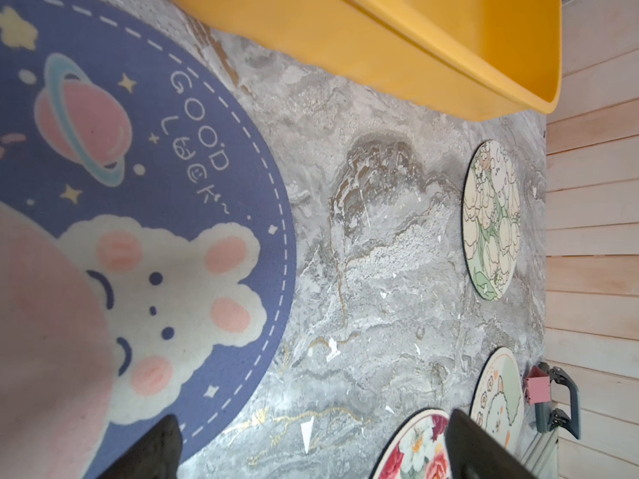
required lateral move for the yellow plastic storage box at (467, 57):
right
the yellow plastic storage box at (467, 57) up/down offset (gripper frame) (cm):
up by 10.9
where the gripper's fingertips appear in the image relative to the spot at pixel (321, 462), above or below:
above
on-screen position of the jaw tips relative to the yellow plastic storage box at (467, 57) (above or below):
below
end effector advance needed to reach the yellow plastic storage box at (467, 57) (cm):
11.0
